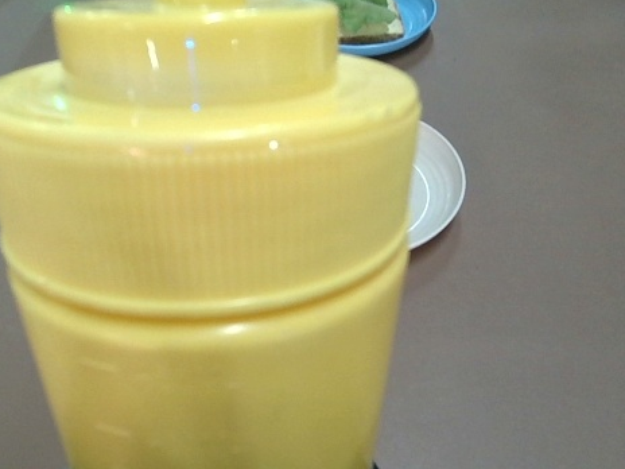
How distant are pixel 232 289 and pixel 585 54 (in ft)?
2.283

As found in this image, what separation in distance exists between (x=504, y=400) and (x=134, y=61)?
1.211 ft

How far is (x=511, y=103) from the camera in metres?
0.593

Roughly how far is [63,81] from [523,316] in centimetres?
40.4

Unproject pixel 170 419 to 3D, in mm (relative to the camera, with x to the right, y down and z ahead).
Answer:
(-24, 31, 86)

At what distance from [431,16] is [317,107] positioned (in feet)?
2.135

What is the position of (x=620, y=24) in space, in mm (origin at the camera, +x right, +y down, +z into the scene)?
(388, -264, 688)

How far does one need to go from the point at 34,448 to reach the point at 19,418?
0.096 ft

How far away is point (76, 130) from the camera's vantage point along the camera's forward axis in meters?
0.072

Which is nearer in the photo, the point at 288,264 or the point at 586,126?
the point at 288,264

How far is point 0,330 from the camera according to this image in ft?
1.382

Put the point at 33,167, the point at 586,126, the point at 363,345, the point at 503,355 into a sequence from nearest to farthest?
1. the point at 33,167
2. the point at 363,345
3. the point at 503,355
4. the point at 586,126

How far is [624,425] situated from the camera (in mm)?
362

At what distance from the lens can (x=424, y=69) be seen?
0.638 m

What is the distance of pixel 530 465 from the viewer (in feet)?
1.134

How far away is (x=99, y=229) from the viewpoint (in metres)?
0.076

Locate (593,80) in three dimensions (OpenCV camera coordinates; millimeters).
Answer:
(320, -176, 617)

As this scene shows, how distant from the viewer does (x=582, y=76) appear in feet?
2.037

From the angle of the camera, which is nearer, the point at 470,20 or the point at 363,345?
the point at 363,345

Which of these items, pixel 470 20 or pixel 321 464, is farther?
pixel 470 20

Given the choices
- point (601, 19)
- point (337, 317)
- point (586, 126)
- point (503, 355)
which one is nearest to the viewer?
point (337, 317)

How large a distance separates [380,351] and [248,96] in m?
0.210

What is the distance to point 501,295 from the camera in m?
0.432
